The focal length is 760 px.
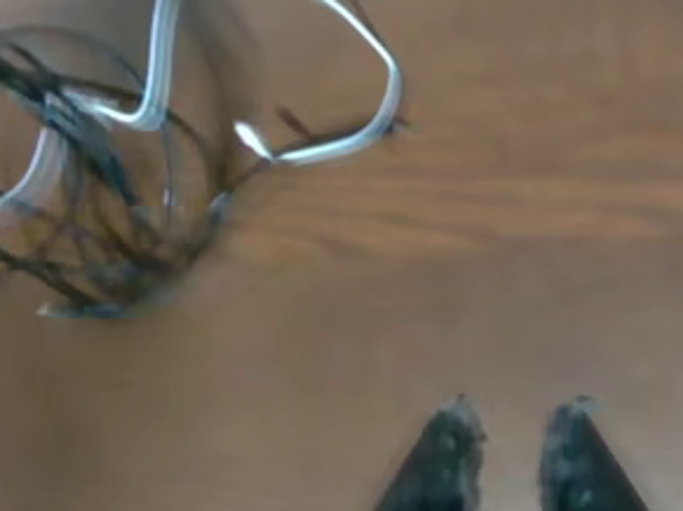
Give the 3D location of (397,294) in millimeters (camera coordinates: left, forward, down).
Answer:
(-32, 416, 21)

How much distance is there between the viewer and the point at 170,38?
0.564 m

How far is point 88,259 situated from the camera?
0.557 m

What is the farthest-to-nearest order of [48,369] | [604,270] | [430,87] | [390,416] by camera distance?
1. [48,369]
2. [430,87]
3. [390,416]
4. [604,270]

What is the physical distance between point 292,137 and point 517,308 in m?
0.186

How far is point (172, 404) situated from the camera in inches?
19.18

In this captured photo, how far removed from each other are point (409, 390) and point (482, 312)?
0.056 meters

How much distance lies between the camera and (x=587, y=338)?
0.351 m

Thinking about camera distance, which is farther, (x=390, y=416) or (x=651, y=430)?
(x=390, y=416)

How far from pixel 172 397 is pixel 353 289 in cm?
13.6

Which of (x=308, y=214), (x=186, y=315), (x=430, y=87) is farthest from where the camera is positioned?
(x=186, y=315)

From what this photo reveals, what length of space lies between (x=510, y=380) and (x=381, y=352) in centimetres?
7.6

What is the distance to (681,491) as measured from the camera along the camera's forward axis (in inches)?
12.38

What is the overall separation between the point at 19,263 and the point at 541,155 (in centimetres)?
39.4

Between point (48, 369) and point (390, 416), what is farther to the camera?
point (48, 369)

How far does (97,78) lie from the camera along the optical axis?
1.962 feet

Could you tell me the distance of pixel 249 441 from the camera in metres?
0.449

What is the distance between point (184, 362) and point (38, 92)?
0.272m

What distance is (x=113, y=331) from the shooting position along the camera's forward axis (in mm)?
527

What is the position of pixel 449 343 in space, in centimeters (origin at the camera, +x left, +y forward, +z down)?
(-5.6, 39.2, 4.5)

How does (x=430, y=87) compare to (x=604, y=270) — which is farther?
(x=430, y=87)

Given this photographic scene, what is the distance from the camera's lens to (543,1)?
402 millimetres

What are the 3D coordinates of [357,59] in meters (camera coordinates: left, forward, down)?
(-0.011, 0.466, -0.120)
